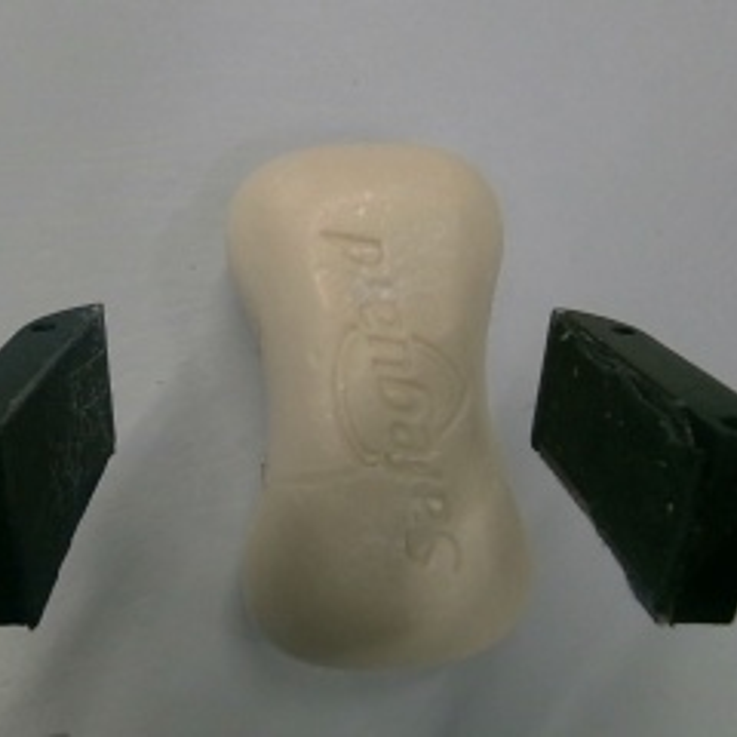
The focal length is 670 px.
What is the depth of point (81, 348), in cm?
9.4
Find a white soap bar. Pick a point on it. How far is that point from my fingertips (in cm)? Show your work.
Where the fingertips would meet: pixel (312, 340), depth ≈ 10.8 cm
White soap bar: pixel (385, 575), depth ≈ 10.7 cm
Ahead = object depth − fingertip depth = 10.7 − 10.8 = -0.1 cm
Right of the fingertips ≈ 1.2 cm
Down from the fingertips ≈ 3.8 cm
Distance = √(ahead² + right² + down²) = √((-0.1)² + 1.2² + 3.8²) = 4.0 cm
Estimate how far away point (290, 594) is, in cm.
11.2
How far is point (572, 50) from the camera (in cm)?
14.9
